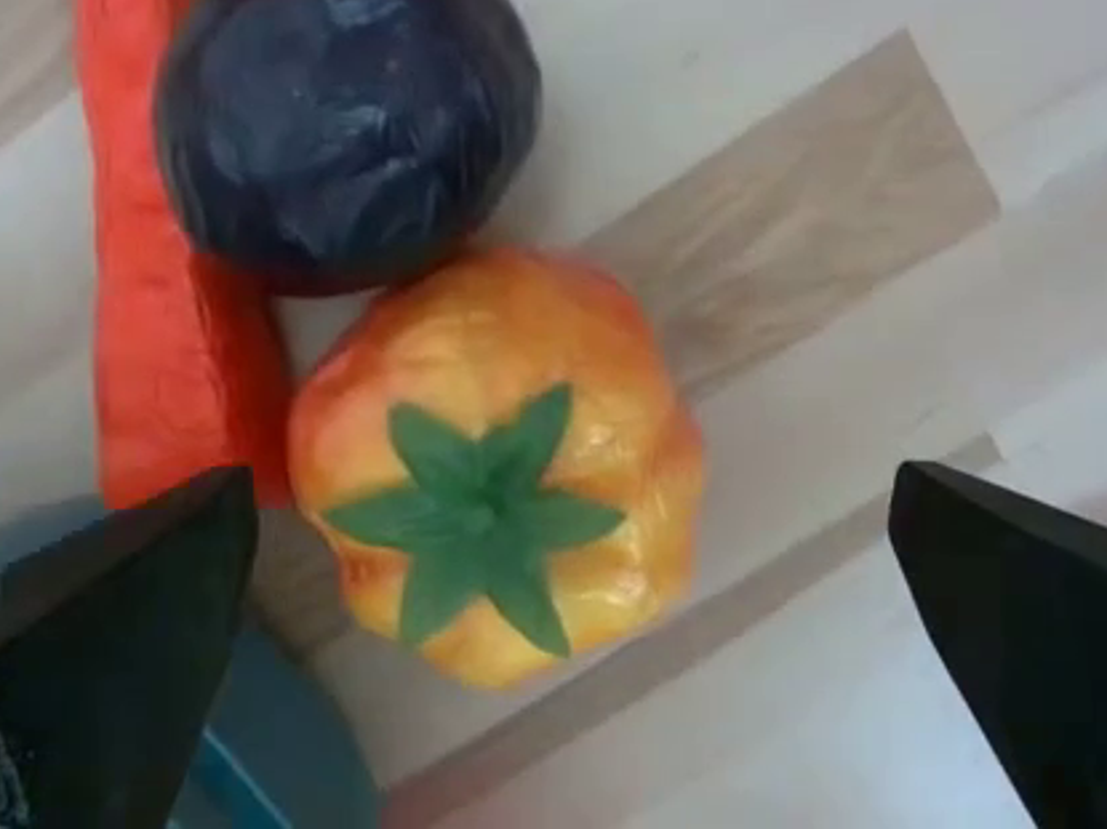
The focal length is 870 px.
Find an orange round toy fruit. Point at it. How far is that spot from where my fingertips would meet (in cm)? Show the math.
Where the fingertips would meet: pixel (576, 509), depth ≈ 11.0 cm
Orange round toy fruit: pixel (497, 457), depth ≈ 13.6 cm
Forward = object depth - fingertip depth = 13.6 - 11.0 = 2.6 cm
Right of the fingertips ≈ -1.0 cm
Down from the fingertips ≈ -0.4 cm
Total distance = √(forward² + right² + down²) = √(2.6² + (-1.0)² + (-0.4)²) = 2.8 cm
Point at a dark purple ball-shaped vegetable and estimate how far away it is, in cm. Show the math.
Pixel: (348, 86)
Edge pixels: (176, 38), (508, 183)
Size in the image = √((508 - 176)² + (183 - 38)²) = 362 px
Actual size ≈ 5.5 cm
Depth = focal length · actual size / size in the image = 870 · 5.5 / 362 = 13.2 cm
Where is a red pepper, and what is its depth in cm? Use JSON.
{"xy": [196, 387], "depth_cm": 16.6}
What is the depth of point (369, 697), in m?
0.219
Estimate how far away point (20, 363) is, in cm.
19.8
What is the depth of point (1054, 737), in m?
0.080
